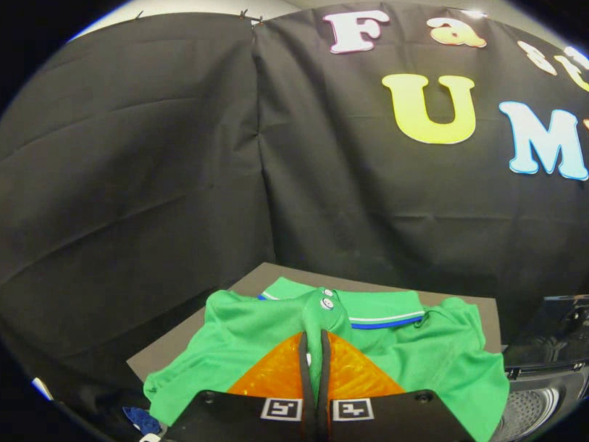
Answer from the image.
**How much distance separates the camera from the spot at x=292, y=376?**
Estimated at 8.1cm.

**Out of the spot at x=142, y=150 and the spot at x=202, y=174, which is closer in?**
The spot at x=142, y=150 is closer to the camera.

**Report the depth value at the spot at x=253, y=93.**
75.5cm.

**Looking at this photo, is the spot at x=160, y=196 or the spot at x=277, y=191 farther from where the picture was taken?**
I'd go with the spot at x=277, y=191.

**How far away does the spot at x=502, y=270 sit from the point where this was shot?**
Around 60.5cm.

